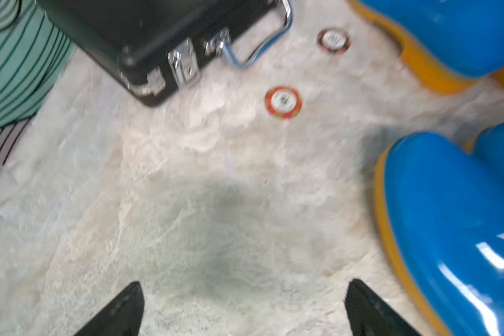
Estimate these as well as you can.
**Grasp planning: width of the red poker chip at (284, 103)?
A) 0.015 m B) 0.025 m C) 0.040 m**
C

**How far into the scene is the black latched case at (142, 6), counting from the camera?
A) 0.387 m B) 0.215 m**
B

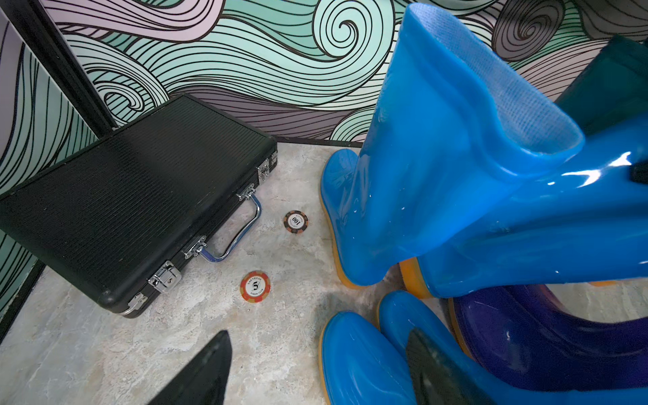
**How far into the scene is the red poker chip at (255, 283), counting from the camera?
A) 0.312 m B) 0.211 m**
A

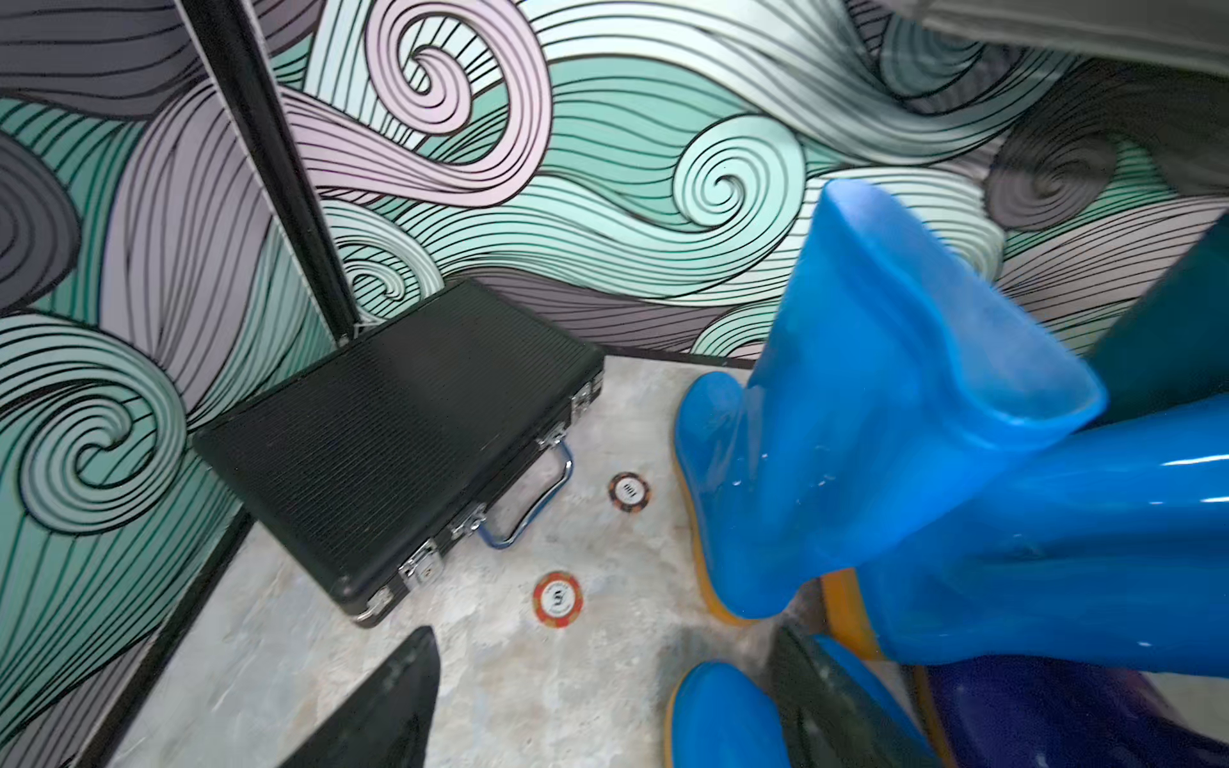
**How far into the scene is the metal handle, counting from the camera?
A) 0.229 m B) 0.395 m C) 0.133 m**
B

